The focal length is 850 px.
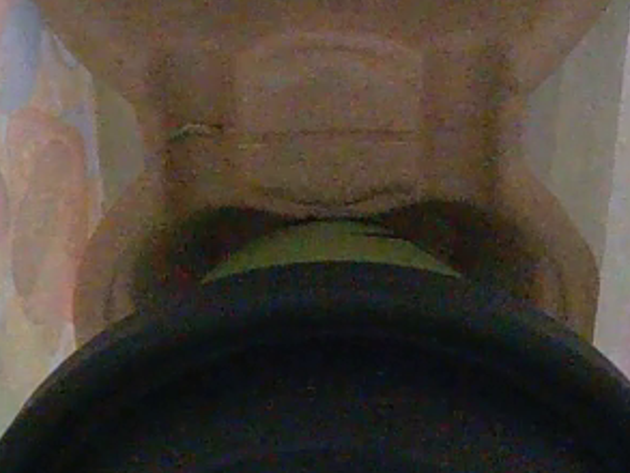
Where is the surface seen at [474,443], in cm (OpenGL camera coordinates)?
(1.4, -1.8, -7.0)

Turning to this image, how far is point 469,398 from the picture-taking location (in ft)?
0.25

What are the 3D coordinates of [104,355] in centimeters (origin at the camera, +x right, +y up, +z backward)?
(-2.0, -1.1, -8.0)

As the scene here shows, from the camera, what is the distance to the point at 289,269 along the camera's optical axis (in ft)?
0.28

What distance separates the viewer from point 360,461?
6.6 cm

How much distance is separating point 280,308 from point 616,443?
0.120 feet

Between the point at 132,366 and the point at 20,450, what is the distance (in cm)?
1.5

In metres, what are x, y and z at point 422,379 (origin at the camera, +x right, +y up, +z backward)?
(0.010, -0.013, -0.077)

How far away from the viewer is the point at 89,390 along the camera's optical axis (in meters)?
0.08

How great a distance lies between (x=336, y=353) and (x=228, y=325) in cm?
1.0

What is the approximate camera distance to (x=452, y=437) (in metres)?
0.07

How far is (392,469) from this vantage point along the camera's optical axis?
66 millimetres

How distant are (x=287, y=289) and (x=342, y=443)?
1.8 centimetres

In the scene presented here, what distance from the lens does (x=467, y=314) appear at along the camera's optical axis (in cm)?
7.9

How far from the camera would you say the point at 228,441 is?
0.07 meters

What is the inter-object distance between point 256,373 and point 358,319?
1.1 centimetres

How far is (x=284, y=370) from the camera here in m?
0.08

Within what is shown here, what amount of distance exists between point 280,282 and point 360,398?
1.5 centimetres
